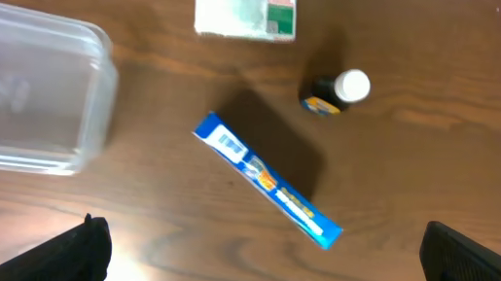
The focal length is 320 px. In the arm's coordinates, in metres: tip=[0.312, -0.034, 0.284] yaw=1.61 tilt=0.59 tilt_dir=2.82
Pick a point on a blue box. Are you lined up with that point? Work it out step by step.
Blue box: pixel (212, 131)
Going straight down, the gripper lands at: (208, 185)
Error right in the image ~ -0.004 m
Error up in the image ~ 0.054 m
Image right, in the arm's axes = (cos(yaw), sin(yaw)) = (cos(1.61), sin(1.61)) = (-0.039, 0.999)
Image up, in the arm's axes = (-sin(yaw), cos(yaw)) = (-0.999, -0.039)
Move = error right * image right + error up * image up = -0.004 * (-0.039, 0.999) + 0.054 * (-0.999, -0.039) = (-0.054, -0.006) m
New position = tip + move = (0.312, -0.034) + (-0.054, -0.006) = (0.258, -0.040) m
Length of the move = sqrt((-0.054)**2 + (-0.006)**2) = 0.054 m
Lined up (within 0.02 m)? 0.054 >= 0.02, so no
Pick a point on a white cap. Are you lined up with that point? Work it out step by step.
White cap: pixel (352, 85)
Going straight down, the gripper lands at: (208, 185)
Error right in the image ~ 0.129 m
Error up in the image ~ 0.103 m
Image right, in the arm's axes = (cos(yaw), sin(yaw)) = (cos(1.61), sin(1.61)) = (-0.039, 0.999)
Image up, in the arm's axes = (-sin(yaw), cos(yaw)) = (-0.999, -0.039)
Move = error right * image right + error up * image up = 0.129 * (-0.039, 0.999) + 0.103 * (-0.999, -0.039) = (-0.108, 0.125) m
New position = tip + move = (0.312, -0.034) + (-0.108, 0.125) = (0.204, 0.091) m
Length of the move = sqrt((-0.108)**2 + 0.125**2) = 0.165 m
Lined up (within 0.02 m)? 0.165 >= 0.02, so no
